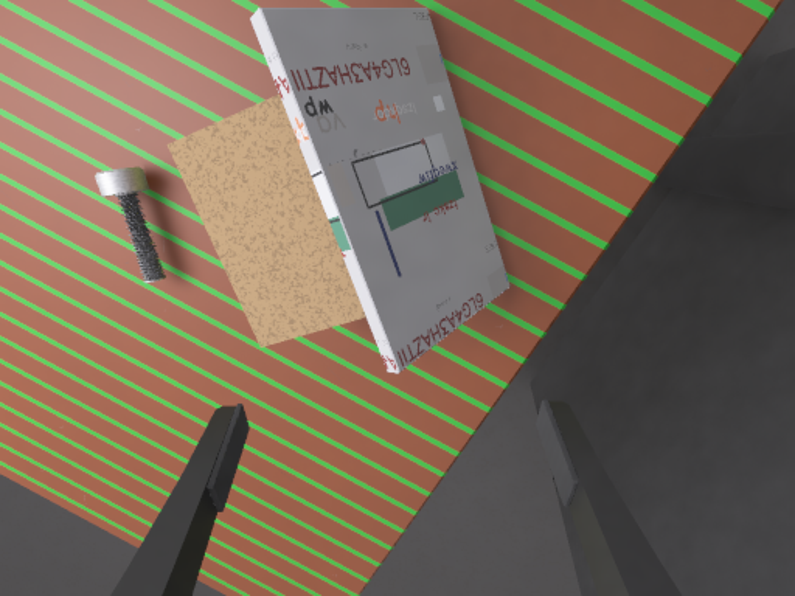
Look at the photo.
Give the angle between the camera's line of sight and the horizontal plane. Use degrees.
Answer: ~70 degrees
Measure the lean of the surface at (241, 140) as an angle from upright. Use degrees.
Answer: ~90 degrees
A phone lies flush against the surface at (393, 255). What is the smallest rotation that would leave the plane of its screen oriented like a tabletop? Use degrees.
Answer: ~55 degrees
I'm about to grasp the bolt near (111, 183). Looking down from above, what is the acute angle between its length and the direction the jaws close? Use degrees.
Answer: ~81 degrees
